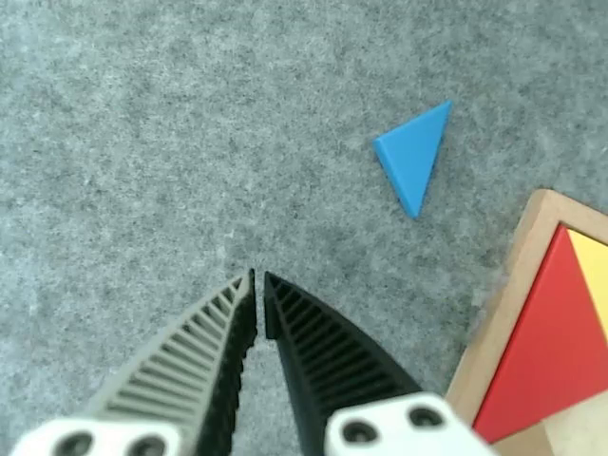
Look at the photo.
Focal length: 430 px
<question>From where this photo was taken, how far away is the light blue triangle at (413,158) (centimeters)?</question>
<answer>Around 16.7 centimeters.</answer>
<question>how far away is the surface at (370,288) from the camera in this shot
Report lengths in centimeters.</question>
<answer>Looks like 17.1 centimeters.</answer>
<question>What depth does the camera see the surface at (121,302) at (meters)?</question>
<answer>About 0.165 meters from the camera.</answer>
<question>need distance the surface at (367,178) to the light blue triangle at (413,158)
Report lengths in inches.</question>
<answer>The distance is about 0.8 inches.</answer>
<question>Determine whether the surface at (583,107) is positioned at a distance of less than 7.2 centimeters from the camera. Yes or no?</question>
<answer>no</answer>
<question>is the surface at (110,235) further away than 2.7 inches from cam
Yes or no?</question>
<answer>yes</answer>
